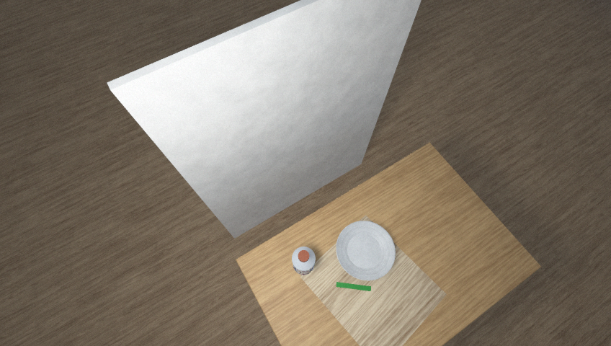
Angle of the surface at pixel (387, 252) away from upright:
61°
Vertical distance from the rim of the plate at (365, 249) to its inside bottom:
0.02 m
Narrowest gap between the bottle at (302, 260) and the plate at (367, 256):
0.07 m
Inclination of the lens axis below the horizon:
65°
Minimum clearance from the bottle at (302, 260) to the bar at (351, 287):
0.08 m
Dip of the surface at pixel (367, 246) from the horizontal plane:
0°
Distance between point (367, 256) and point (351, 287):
0.10 m
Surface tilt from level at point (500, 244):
0°
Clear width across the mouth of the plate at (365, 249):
0.17 m
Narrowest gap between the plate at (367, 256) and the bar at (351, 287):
0.02 m
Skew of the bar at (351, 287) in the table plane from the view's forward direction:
84°
